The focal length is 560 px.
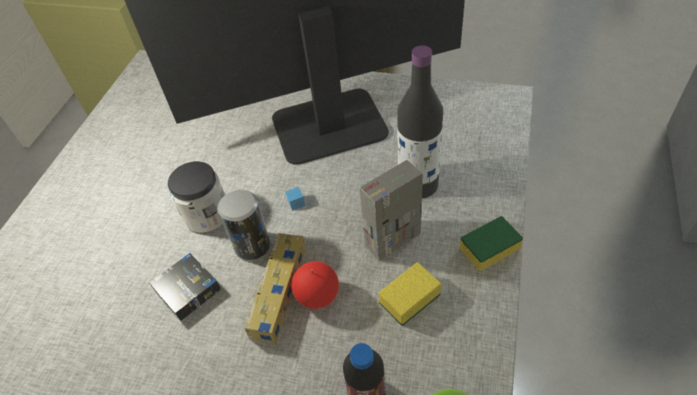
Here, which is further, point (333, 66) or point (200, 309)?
point (333, 66)

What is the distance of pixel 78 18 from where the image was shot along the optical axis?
157.6cm

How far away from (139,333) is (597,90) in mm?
2164

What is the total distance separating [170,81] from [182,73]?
0.03m

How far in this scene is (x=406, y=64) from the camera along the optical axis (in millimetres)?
2630

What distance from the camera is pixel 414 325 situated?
2.917ft

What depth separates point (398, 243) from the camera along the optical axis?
3.188 feet

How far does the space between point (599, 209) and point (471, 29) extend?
46.55 inches

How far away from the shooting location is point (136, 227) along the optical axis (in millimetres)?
1060

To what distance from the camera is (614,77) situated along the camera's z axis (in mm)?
2460

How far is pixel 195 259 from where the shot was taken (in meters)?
0.97

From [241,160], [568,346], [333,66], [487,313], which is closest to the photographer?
[487,313]

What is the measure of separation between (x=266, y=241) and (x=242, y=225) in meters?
0.09

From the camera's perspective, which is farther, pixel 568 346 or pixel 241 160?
pixel 568 346

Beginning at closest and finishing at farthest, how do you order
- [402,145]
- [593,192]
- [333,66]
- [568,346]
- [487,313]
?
[487,313]
[402,145]
[333,66]
[568,346]
[593,192]

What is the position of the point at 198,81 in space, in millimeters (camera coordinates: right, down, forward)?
(-269, -208, 1010)

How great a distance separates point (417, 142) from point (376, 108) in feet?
0.95

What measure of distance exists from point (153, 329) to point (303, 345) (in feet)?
0.83

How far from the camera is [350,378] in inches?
29.16

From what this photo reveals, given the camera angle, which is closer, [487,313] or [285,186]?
[487,313]

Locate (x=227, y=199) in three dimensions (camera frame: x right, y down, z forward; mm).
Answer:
(-199, 3, 925)

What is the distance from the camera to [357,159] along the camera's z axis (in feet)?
3.70

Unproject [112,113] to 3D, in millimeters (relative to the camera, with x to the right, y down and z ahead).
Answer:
(-536, -191, 1278)
